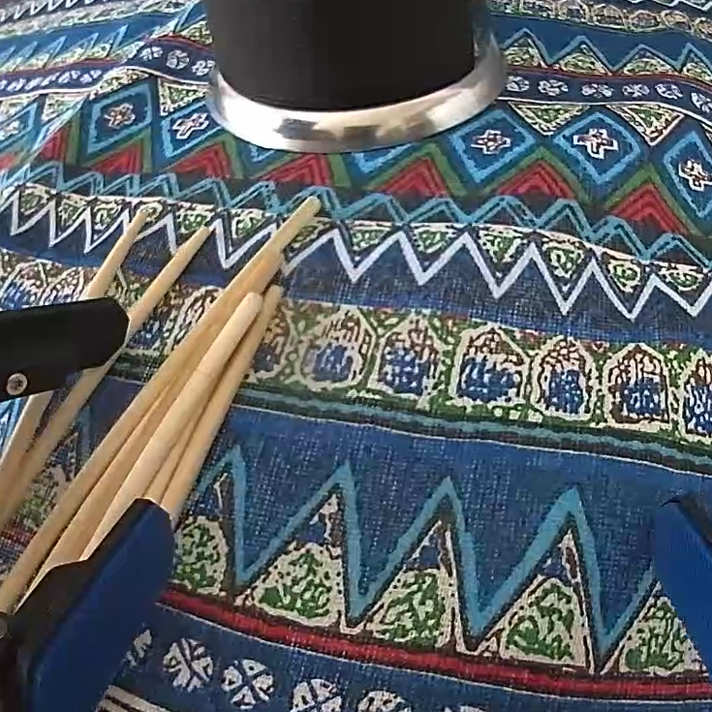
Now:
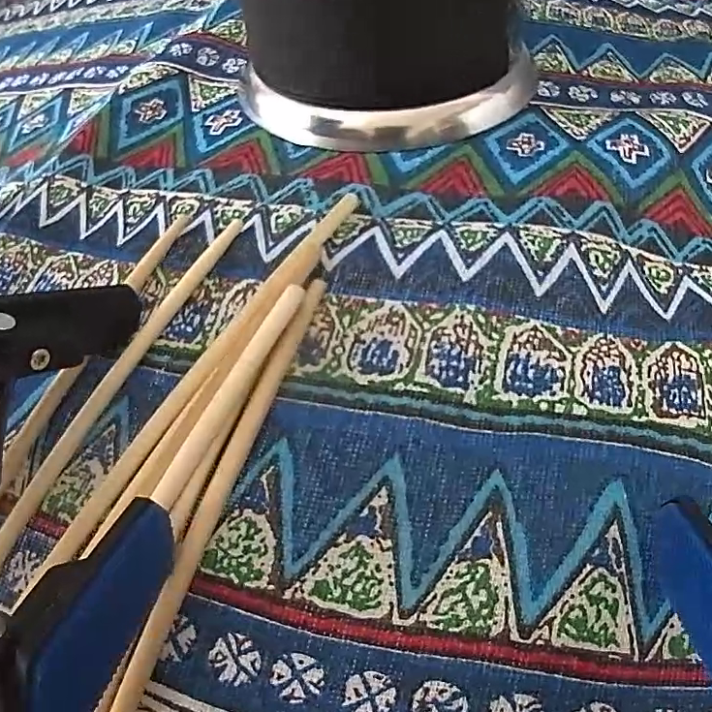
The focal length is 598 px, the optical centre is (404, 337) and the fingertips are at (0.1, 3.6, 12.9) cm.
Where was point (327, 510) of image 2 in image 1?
[278, 518]
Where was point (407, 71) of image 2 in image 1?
[367, 69]
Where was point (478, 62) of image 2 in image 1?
[439, 59]
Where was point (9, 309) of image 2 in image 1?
out of view
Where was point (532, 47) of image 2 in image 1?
[502, 42]
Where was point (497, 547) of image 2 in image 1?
[445, 557]
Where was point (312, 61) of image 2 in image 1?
[274, 62]
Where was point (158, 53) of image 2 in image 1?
[130, 57]
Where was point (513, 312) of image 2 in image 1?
[470, 315]
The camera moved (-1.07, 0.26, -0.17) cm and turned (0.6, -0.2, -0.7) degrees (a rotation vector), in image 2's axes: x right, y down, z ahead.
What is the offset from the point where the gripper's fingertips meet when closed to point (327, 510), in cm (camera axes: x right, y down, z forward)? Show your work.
In image 1: (278, 518)
Lens distortion: too large to triangulate
Estimated depth ≈ 12.4 cm
Right of the camera = (x - centre x) * depth / focal length = (327 - 404) * 12.4 / 598 = -1.6 cm
Down from the camera = (y - centre y) * depth / focal length = (510 - 337) * 12.4 / 598 = 3.6 cm
From the fingertips = (right, down, depth) - fingertips = (-1.6, 3.6, 12.4) - (0.1, 3.6, 12.9) = (-1.7, 0.0, -0.5) cm
Is that point where the fingertips would close? yes
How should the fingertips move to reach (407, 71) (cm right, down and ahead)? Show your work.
In image 1: (367, 69)
Lens distortion: large, but it has little effect on this depth
Corrected for the turn = (367, 69) rotated by (-0.6, 0.2, 0.7) degrees = (372, 76)
Disparity in x = 372 - 407 = -35 px
Pixels from centre = 372 - 404 = -32 px
Depth = (focal length * move right - pixels from centre * move ahead) / disparity = (598 * (-1.07) - (-32) * (-0.17)) / (-35) = (-639.86 - 5.44) / (-35) = -645.3 / (-35) = 18.4 cm
Right of the camera ≈ 0.1 cm
Down from the camera ≈ -8.8 cm
From the fingertips = (right, down, depth) - fingertips = (0.1, -8.8, 18.4) - (0.1, 3.6, 12.9) = (0.0, -12.4, 5.5) cm
Is that point where the fingertips would close? no
